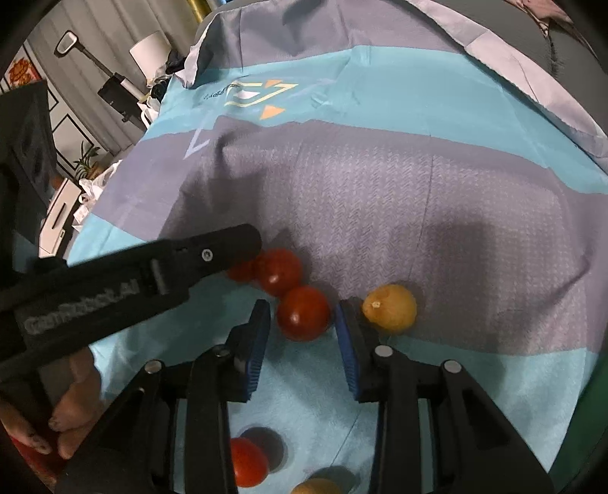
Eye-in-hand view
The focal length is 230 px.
If the yellow fruit at x=389, y=306 were nudged slightly leftward in the image, would it get farther sideways from the red fruit at x=277, y=268?
no
The arm nudges the yellow fruit at x=389, y=306 directly toward the red fruit at x=277, y=268. In which image direction does the yellow fruit at x=389, y=306 move, left or right?
left
